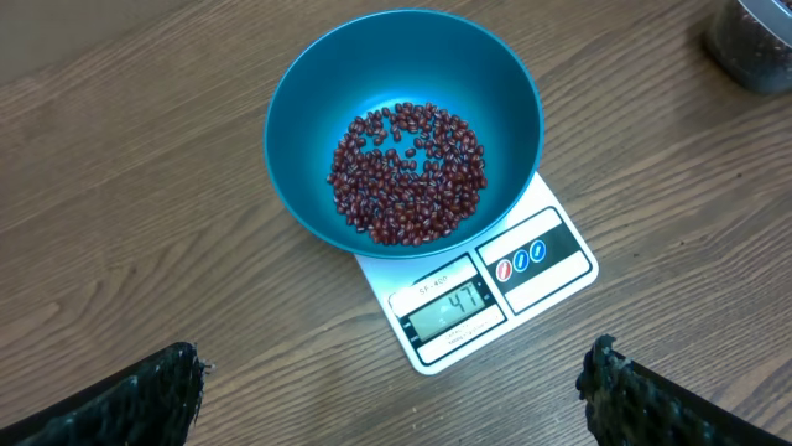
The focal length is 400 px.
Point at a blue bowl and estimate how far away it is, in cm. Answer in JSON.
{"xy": [416, 56], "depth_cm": 29.1}
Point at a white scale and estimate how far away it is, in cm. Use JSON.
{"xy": [458, 296], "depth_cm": 28.9}
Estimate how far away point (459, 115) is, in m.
0.304
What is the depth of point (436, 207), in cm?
28.1
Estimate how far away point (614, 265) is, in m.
0.302
